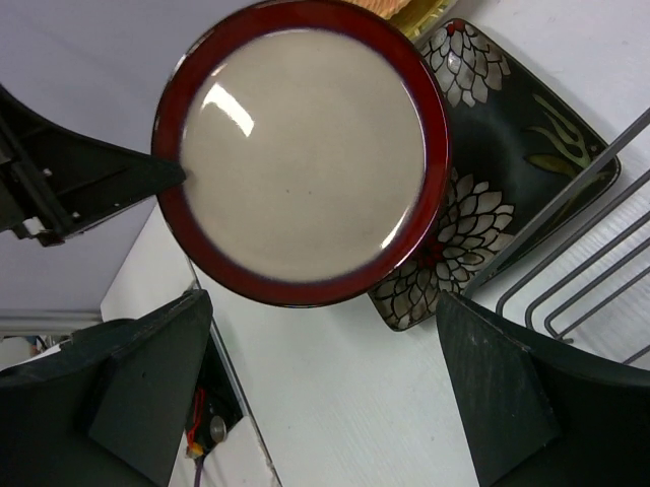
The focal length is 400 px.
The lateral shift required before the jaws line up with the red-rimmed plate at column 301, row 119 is 15 mm to the left.
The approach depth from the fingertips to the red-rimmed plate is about 166 mm.
